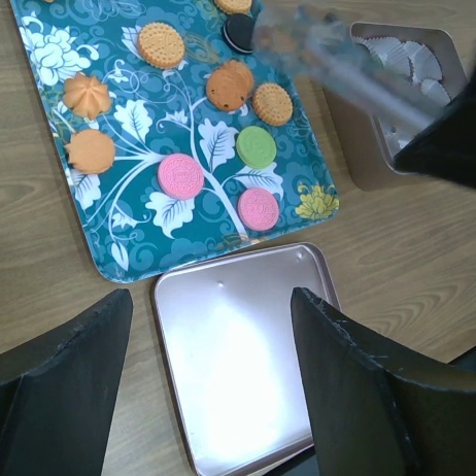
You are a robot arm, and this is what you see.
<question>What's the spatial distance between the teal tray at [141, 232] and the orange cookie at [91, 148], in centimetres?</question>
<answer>Roughly 8.2 cm</answer>
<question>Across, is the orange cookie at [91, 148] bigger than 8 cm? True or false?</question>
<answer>False</answer>
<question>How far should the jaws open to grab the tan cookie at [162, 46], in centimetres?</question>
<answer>Roughly 4.7 cm</answer>
